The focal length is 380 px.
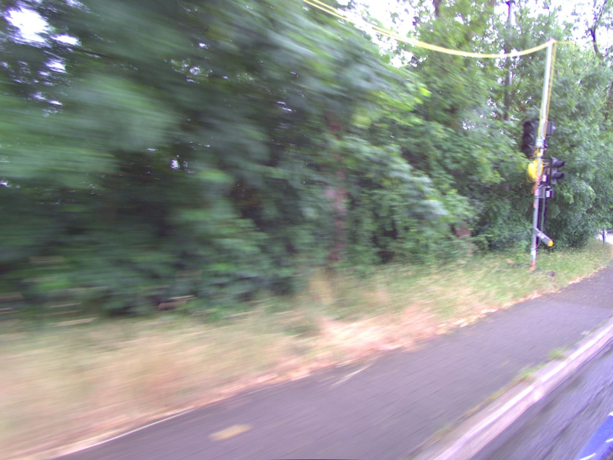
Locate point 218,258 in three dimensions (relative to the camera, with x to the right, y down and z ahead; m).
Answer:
(-1.14, 0.35, 4.96)

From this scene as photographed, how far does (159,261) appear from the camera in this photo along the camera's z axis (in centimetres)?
434

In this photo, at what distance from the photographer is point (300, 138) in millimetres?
5332

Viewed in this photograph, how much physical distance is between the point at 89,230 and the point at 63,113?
6.73 feet

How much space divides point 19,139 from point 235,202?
3.36 m

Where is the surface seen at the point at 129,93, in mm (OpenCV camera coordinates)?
(-1127, -834, 2444)

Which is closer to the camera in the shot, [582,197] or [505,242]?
[505,242]

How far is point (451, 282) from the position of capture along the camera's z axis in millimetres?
6110

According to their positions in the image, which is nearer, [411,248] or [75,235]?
[75,235]

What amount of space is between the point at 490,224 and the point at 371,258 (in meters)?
6.55

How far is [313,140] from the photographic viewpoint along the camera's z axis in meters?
5.56

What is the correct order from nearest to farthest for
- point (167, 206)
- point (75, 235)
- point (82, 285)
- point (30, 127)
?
point (30, 127), point (82, 285), point (75, 235), point (167, 206)

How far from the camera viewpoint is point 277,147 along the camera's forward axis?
6.17 metres

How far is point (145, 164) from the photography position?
5453mm

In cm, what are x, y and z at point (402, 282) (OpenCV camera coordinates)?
(159, 83, 624)

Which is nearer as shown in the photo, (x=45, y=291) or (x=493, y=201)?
(x=45, y=291)

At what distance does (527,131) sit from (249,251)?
26.9ft

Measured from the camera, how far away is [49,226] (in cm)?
386

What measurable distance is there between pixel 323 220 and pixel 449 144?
12.4 ft

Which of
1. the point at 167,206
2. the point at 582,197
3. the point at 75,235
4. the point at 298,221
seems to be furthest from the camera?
the point at 582,197

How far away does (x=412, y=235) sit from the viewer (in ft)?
23.6

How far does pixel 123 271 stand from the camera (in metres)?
4.03

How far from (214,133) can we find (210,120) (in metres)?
0.12
